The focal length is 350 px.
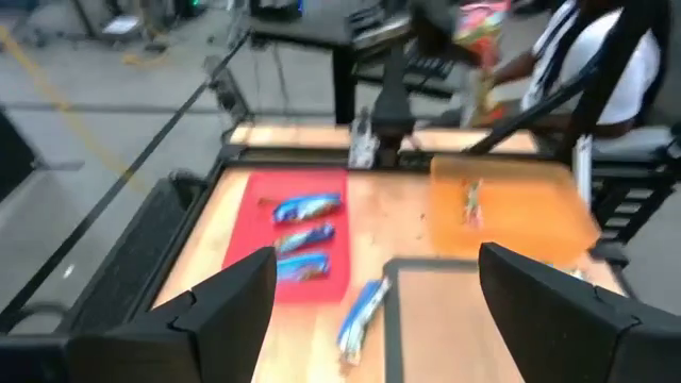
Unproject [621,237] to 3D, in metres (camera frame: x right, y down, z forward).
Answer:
(0.648, 0.100, 0.792)

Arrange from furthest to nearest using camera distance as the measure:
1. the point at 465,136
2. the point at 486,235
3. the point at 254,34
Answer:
the point at 254,34
the point at 465,136
the point at 486,235

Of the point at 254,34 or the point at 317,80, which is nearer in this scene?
the point at 254,34

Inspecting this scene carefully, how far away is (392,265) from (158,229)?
0.764 m

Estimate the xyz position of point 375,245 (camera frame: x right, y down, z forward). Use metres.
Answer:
(0.056, 0.088, 0.605)

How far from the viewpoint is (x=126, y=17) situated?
12.829 feet

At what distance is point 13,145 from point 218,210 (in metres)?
2.268

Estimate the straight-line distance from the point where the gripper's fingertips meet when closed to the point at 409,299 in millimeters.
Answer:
449

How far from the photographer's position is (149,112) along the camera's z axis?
9.105 feet

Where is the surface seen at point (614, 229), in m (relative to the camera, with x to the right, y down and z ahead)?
(0.626, 0.080, 0.787)

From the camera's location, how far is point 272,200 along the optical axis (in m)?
0.683

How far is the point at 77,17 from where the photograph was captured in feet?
12.674

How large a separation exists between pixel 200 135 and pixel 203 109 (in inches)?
15.60

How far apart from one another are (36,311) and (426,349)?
1.433 m

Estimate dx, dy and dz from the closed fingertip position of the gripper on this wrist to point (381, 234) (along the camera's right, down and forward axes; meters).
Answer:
(0.059, 0.053, 0.512)

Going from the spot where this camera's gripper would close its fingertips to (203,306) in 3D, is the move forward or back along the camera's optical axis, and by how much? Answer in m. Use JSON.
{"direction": "back", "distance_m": 0.043}

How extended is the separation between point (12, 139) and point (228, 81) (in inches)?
53.64

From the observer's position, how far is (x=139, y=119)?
2.695 meters

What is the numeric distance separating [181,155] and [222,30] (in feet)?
7.478

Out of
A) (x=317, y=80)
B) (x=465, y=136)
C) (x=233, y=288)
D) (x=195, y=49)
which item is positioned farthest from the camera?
(x=195, y=49)

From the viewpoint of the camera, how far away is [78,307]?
826 millimetres

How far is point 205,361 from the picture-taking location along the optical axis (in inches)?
2.50

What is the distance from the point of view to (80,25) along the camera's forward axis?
3890 millimetres

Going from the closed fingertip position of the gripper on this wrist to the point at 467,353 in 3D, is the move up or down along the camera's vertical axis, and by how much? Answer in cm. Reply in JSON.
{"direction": "down", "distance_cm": 19.6}

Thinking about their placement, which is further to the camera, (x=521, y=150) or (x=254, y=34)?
(x=254, y=34)

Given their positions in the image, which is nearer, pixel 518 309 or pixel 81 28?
pixel 518 309

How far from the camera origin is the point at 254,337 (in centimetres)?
8.7
